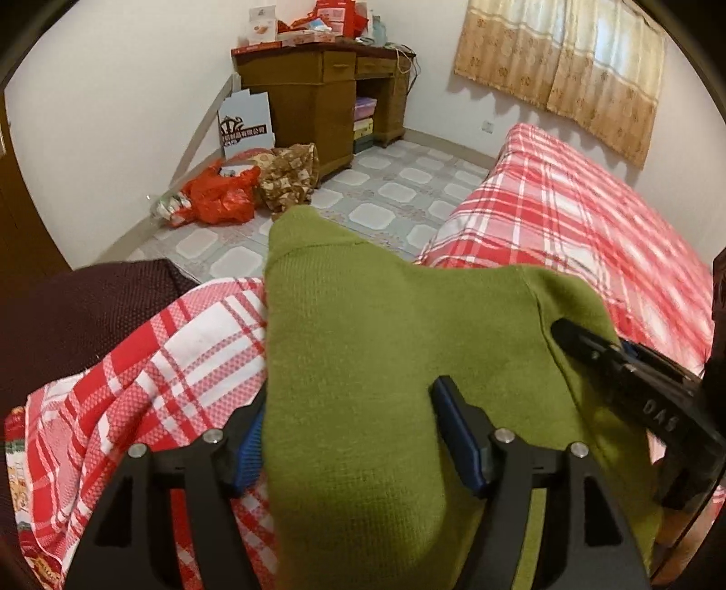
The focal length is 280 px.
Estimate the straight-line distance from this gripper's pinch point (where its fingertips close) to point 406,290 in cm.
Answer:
5.2

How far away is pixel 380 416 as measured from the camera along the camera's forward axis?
83 mm

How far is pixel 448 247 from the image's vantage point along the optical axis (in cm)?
22.7

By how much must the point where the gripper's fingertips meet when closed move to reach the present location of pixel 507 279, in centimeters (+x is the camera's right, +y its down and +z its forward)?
(8.9, -5.2, 1.3)

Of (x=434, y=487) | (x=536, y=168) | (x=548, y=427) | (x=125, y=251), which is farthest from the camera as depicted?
(x=125, y=251)

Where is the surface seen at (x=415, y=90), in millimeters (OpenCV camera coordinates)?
(460, -1635, 1563)

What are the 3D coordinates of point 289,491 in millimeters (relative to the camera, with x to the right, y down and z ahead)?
(-19, 54, 68)

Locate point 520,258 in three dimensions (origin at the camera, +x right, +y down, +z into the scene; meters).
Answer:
(0.144, -0.043, 0.206)

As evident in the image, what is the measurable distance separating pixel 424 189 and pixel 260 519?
1576 millimetres

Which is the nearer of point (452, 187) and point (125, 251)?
point (125, 251)

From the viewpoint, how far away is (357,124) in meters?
1.390

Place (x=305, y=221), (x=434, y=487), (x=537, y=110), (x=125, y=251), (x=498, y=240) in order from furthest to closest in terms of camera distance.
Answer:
(x=537, y=110)
(x=125, y=251)
(x=498, y=240)
(x=305, y=221)
(x=434, y=487)

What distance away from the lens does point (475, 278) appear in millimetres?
146

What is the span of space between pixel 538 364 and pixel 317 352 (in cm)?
11.0

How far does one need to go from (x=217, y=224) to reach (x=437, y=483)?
1299mm

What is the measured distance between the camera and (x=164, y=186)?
1.021m

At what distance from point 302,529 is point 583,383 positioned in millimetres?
145

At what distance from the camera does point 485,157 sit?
1676mm

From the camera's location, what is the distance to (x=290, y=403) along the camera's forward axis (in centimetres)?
8.4

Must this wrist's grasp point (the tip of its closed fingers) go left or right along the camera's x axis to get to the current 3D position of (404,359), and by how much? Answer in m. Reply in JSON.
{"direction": "right", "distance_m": 0.020}

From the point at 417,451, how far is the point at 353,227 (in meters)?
1.132

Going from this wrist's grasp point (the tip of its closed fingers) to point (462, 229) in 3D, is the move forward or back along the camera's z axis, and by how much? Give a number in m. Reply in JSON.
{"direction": "forward", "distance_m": 0.120}

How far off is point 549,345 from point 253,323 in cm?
15.6

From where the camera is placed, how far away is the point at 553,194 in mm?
319

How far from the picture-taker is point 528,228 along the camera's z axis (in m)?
0.244

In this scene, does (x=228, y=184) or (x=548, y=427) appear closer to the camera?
(x=548, y=427)

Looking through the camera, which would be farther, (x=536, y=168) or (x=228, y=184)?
(x=228, y=184)
